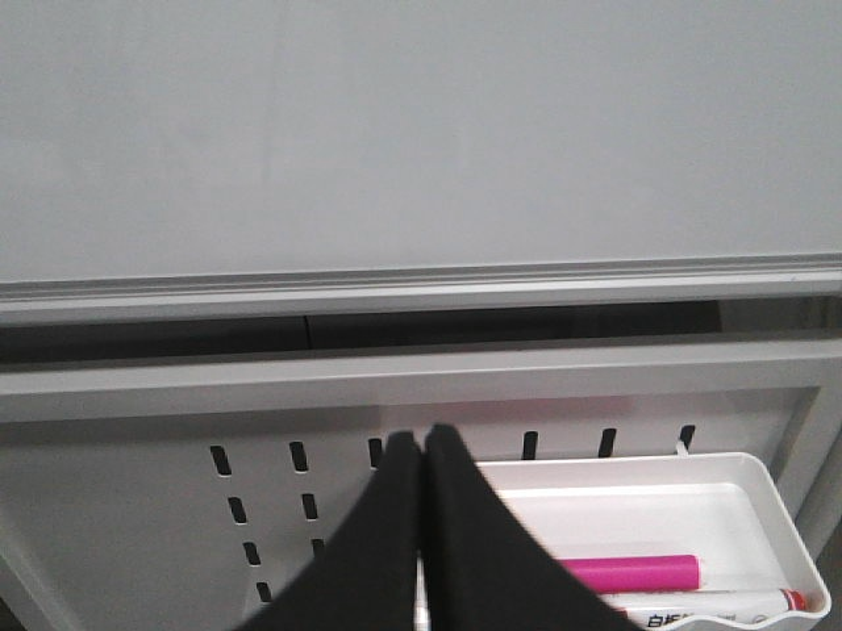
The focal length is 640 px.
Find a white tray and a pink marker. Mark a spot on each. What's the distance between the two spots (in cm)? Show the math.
White tray: pixel (770, 508), depth ≈ 33.0 cm
Pink marker: pixel (632, 573), depth ≈ 29.8 cm
Gap across the image ≈ 8.3 cm
Depth gap = 33.0 − 29.8 = 3.2 cm
Straight-line distance = √(gap across the image² + depth gap²) = √(8.3² + 3.2²) = 8.9 cm
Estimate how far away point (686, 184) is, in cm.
27.5
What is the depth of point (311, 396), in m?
0.296
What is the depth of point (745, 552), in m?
0.320
